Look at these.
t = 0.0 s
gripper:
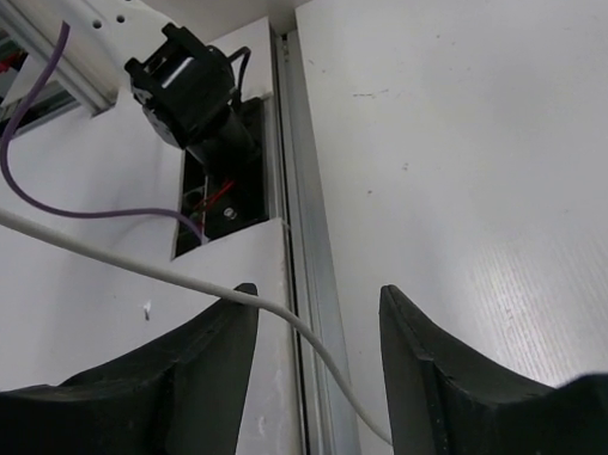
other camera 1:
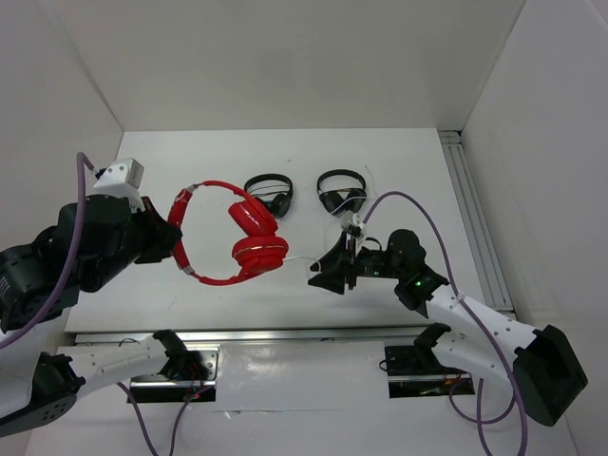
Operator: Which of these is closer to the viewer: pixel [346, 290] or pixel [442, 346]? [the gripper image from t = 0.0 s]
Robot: Pixel [442, 346]
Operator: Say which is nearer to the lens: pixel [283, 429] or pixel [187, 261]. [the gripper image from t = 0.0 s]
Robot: Pixel [283, 429]
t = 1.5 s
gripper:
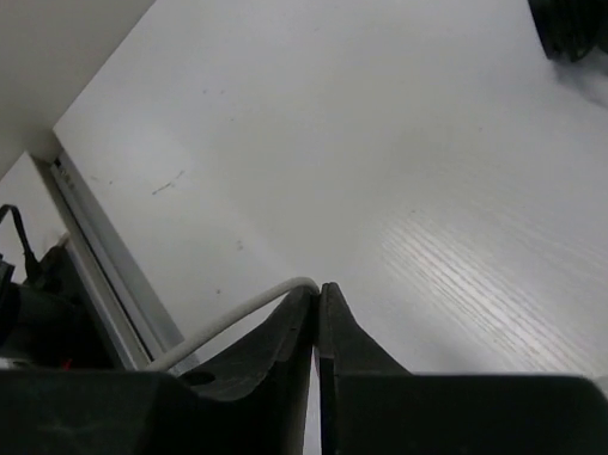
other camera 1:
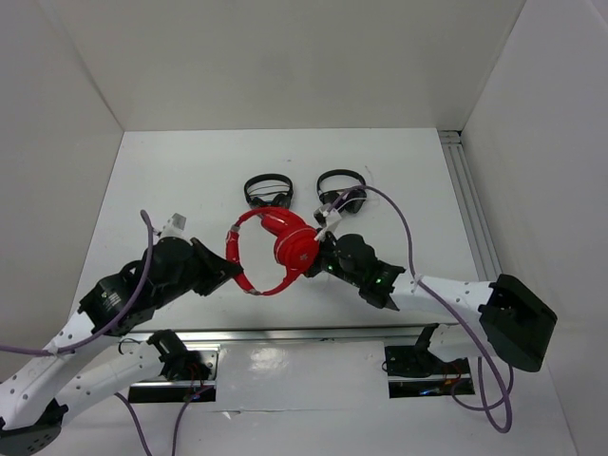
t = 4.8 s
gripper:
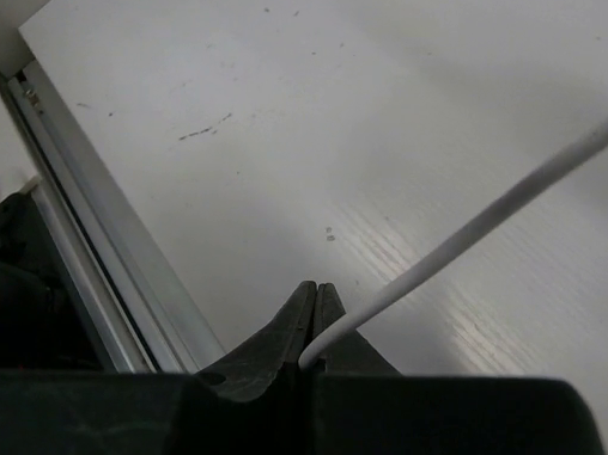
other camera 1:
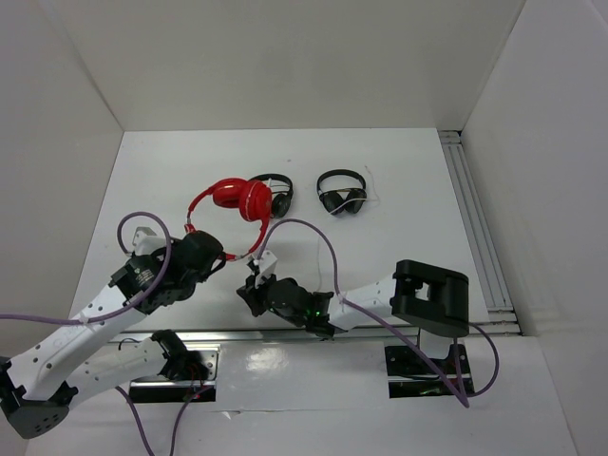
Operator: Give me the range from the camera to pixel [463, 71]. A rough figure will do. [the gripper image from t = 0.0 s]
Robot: Roughly 46 centimeters
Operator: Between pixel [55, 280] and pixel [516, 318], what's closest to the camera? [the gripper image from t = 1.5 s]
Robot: Pixel [516, 318]
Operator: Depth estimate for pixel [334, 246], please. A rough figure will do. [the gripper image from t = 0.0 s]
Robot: Roughly 41 centimeters
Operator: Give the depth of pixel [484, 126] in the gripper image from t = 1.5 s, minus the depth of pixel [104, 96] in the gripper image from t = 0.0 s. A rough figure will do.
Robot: -46 centimeters
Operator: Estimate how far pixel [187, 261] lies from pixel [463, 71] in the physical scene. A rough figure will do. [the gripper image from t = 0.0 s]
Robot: Roughly 34 centimeters
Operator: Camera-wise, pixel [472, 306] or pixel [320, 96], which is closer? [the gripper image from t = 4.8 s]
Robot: Pixel [472, 306]
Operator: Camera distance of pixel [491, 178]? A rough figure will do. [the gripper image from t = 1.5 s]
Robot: Roughly 29 centimeters
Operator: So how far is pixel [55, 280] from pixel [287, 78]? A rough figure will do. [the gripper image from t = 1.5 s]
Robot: Roughly 30 centimeters
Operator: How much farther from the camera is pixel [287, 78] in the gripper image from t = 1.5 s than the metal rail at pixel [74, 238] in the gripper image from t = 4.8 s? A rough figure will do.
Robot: 10 centimeters
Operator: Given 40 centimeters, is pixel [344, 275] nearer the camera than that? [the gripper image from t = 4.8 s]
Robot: Yep
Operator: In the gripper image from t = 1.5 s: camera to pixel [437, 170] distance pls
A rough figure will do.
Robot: Roughly 31 centimeters
